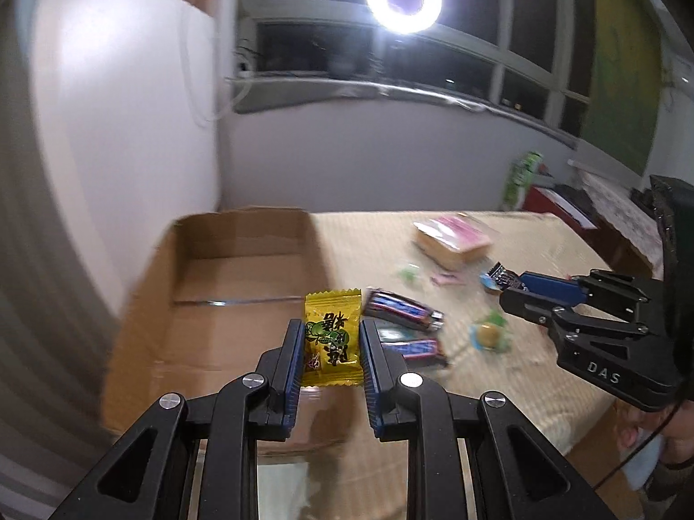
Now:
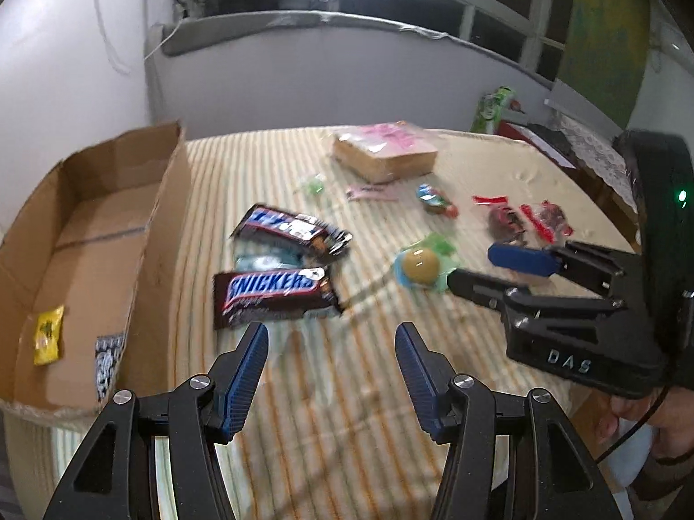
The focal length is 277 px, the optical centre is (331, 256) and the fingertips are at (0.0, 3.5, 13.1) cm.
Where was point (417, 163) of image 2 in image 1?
[478, 252]
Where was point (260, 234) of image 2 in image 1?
[384, 313]
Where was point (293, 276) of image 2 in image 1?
[418, 345]
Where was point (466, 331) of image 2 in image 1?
[515, 377]
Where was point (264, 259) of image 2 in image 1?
[388, 332]
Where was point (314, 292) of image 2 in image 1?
[432, 355]
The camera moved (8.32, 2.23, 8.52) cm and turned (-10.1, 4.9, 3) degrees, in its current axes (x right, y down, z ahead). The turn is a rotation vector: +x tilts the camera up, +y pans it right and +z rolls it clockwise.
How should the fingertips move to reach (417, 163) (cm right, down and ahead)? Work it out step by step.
Same point in image 1: (478, 252)
Lens distortion: too large to triangulate
Depth by eye ≈ 28.0 cm
Right of the camera ≈ 9.4 cm
Down from the camera ≈ -10.0 cm
From the fingertips = (right, down, depth) - fingertips = (9.4, -10.0, 28.0) - (0.0, 3.5, 13.1) = (9.4, -13.5, 14.9) cm
Between the fingers? no
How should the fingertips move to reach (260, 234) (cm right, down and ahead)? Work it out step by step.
Same point in image 1: (384, 313)
Lens distortion: small
Without the rotation = (384, 313) rotated by (10.1, -4.9, -3) degrees = (361, 261)
Parallax in x = 361 - 260 = 101 px
Pixels from centre = 361 - 331 = 30 px
Depth = (focal length · move right - pixels from centre · move ahead) / parallax = (277 · 8.32 - 30 · 8.52) / 101 = (2304.64 - 255.6) / 101 = 2049.04 / 101 = 20.3 cm
Right of the camera = (x - centre x) · depth / focal length = (260 - 331) · 20.3 / 277 = -5.2 cm
Down from the camera = (y - centre y) · depth / focal length = (234 - 256) · 20.3 / 277 = -1.6 cm
From the fingertips = (right, down, depth) - fingertips = (-5.2, -1.6, 20.3) - (0.0, 3.5, 13.1) = (-5.2, -5.1, 7.2) cm
Between the fingers? no
